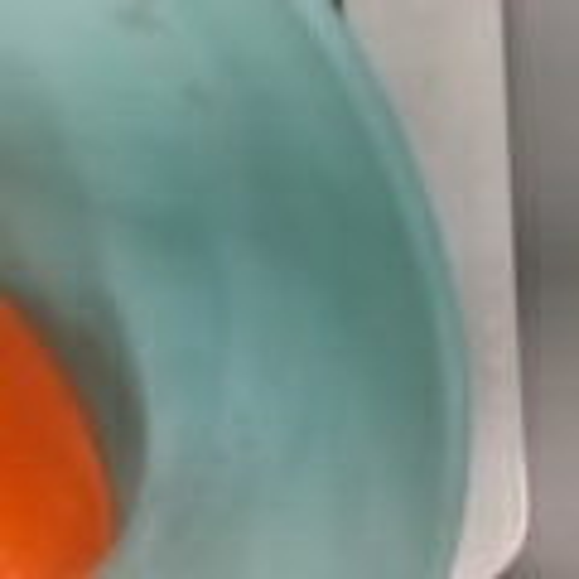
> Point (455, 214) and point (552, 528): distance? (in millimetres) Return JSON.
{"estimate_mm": 90}
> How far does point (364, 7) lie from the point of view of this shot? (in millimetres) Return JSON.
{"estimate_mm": 94}
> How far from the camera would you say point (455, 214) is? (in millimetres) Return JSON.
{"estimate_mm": 105}
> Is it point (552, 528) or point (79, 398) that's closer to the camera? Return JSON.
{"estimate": "point (79, 398)"}
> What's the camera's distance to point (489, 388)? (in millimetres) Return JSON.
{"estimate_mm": 116}
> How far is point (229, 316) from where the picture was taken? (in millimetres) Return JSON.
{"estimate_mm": 106}
